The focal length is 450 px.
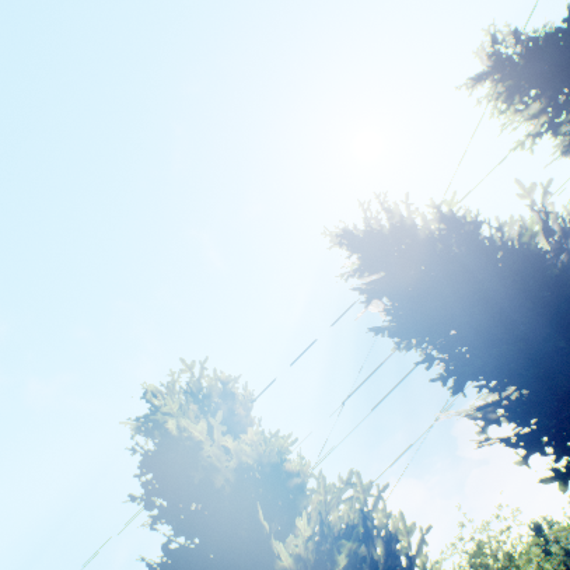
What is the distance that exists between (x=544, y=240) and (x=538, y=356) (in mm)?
2478

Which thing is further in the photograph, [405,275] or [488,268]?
[405,275]

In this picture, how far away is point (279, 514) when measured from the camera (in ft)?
22.4

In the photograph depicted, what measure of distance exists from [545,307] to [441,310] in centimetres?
161

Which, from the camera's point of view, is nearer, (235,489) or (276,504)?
(235,489)

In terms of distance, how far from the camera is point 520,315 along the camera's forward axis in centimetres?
612

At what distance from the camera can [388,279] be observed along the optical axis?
917 cm

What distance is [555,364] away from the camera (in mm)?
5595

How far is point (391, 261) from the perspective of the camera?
27.0 ft

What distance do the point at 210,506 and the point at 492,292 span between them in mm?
5817

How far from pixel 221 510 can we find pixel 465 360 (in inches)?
171

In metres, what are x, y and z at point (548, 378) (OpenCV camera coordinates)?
(3.38, 1.25, 5.71)

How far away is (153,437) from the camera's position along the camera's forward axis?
7584 millimetres

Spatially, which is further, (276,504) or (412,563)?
(276,504)

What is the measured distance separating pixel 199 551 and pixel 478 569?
7815cm

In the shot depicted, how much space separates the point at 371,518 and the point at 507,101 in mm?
10120

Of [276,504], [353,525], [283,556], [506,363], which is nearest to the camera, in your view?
[283,556]

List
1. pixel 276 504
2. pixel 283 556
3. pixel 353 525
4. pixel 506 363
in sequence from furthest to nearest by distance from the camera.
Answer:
pixel 276 504
pixel 506 363
pixel 353 525
pixel 283 556

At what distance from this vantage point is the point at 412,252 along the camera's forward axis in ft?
29.5

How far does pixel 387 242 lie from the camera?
8.14 metres

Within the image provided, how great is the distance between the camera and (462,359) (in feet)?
22.8

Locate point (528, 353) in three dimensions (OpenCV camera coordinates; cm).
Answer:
(352, 104, 646)

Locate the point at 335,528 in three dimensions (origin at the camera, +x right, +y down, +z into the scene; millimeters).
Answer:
(786, 3858, 6622)
